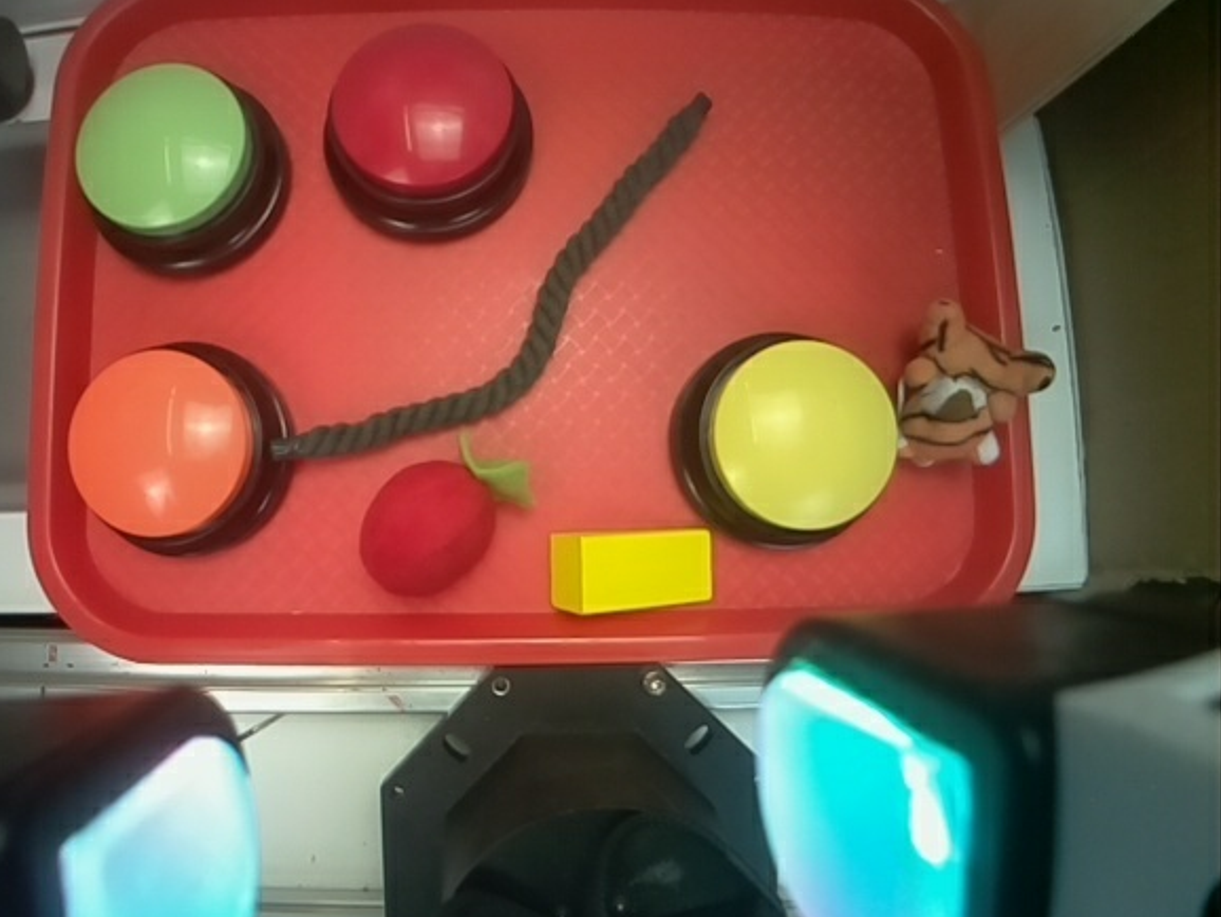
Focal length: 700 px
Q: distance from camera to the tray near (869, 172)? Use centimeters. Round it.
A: Around 30 cm
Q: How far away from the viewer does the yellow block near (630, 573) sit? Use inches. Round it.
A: Around 11 in
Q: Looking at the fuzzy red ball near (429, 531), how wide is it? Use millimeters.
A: Around 55 mm
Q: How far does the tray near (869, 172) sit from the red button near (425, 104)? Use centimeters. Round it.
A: Around 20 cm
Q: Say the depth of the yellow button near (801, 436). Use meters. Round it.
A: Around 0.26 m
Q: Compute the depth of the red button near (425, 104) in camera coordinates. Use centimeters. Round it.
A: Around 26 cm
